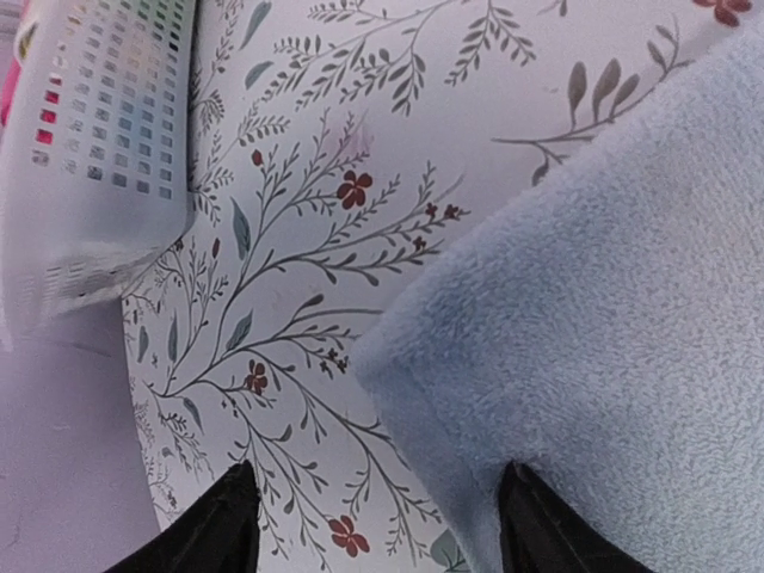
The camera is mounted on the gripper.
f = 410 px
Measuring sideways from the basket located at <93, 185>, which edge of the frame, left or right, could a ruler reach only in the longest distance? Right
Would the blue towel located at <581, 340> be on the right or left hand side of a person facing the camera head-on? Left
